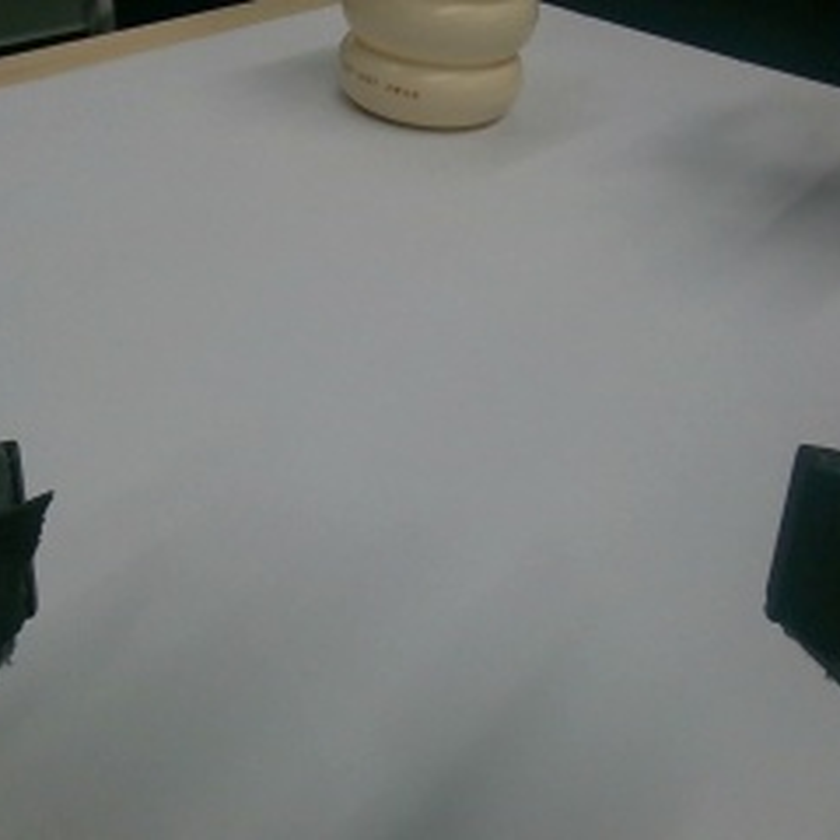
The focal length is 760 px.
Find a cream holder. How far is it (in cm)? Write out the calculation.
Location: (432, 64)
Edges: (341, 64), (519, 64)
Size in pixels = 519 − 341 = 178 px
Actual size ≈ 9.3 cm
Depth = focal length × actual size ÷ size in pixels = 760 × 9.3 ÷ 178 = 39.7 cm
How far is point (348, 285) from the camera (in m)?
0.285
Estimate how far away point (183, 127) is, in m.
0.377
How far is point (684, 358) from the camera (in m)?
0.270
